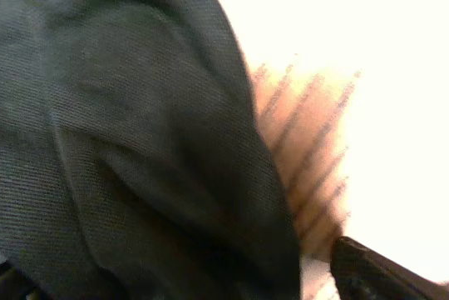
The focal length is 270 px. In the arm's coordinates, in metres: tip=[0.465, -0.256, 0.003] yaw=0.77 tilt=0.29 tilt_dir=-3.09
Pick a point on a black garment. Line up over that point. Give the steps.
Black garment: pixel (108, 176)
Spot straight below the gripper: (203, 246)
Offset right in the picture ~ -0.029 m
Offset up in the picture ~ 0.027 m
Picture right, in the arm's axes = (cos(yaw), sin(yaw)) = (cos(0.77), sin(0.77)) = (0.718, 0.696)
Picture up, in the arm's axes = (-sin(yaw), cos(yaw)) = (-0.696, 0.718)
Move = offset right * picture right + offset up * picture up = -0.029 * (0.718, 0.696) + 0.027 * (-0.696, 0.718) = (-0.040, -0.001) m
Goal = tip + move = (0.465, -0.256) + (-0.040, -0.001) = (0.425, -0.257) m
Distance to move = sqrt((-0.040)**2 + (-0.001)**2) = 0.040 m
Lined up before moving (within 0.02 m)? 0.040 >= 0.02, so no
